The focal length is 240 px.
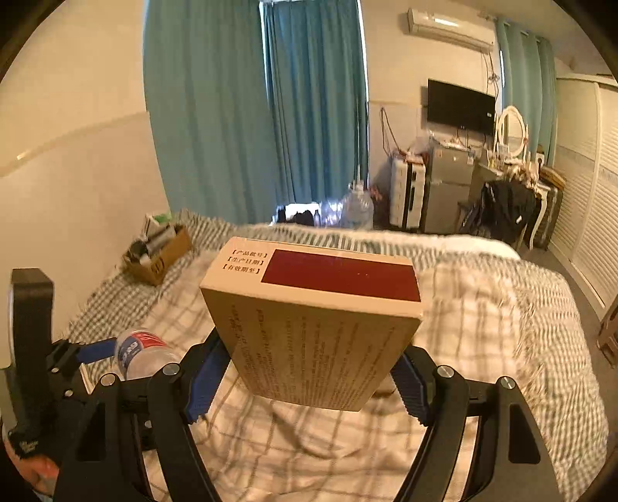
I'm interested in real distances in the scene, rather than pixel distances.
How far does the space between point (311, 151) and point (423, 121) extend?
116.1 cm

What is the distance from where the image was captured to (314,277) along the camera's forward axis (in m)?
0.078

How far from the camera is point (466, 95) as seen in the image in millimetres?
1454

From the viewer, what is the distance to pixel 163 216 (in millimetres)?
677

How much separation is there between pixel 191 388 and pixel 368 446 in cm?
28.5

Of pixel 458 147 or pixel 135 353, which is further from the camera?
pixel 458 147

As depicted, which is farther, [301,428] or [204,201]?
[204,201]

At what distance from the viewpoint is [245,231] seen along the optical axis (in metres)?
0.747

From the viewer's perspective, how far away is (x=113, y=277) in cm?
60.2

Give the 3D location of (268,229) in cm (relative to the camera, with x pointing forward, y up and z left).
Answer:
(75.3, 9.4, 12.9)

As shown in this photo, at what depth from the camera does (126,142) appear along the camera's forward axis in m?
0.623

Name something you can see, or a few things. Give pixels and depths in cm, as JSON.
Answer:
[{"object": "dark red panel", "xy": [342, 275], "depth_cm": 7.9}]

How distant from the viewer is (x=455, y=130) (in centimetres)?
171.7

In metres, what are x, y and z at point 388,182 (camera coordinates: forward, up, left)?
(2.210, 0.772, -0.798)

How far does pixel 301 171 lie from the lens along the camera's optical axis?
238.3 centimetres

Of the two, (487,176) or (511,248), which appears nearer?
(511,248)

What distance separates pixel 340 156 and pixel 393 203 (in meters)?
0.751

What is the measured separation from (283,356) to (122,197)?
929 mm
